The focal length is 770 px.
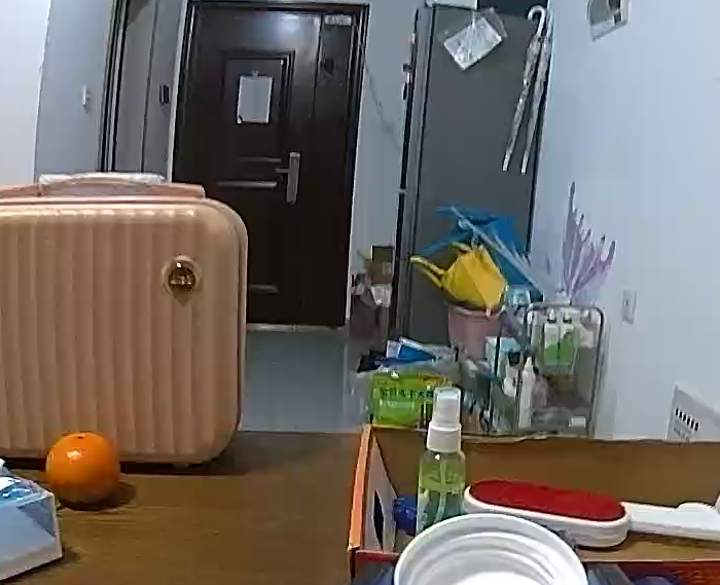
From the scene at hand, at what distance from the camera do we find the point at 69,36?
2911mm

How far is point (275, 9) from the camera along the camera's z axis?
4786 mm

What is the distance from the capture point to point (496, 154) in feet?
10.557

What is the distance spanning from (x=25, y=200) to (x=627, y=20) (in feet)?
6.689

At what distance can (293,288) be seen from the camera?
505.1 cm

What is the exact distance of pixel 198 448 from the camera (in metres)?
0.666

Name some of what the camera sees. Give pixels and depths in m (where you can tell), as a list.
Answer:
- red-and-white lint brush (559,510)
- green spray bottle (444,474): 0.502 m
- pink case (85,318): 0.641 m

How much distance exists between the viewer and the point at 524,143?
3210 mm

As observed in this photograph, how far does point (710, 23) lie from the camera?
63.82 inches

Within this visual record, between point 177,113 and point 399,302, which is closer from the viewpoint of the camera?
point 399,302

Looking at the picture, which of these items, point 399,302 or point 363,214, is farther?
point 363,214

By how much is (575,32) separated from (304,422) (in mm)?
1927

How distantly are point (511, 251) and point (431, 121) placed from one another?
736mm

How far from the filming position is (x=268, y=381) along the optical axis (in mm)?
3801

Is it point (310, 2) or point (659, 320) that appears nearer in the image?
point (659, 320)

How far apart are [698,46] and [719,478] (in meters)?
1.423

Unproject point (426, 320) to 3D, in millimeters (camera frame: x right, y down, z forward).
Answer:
(290, 121, 3370)

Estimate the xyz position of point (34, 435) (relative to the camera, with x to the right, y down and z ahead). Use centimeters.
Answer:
(-30.2, 12.0, 65.1)
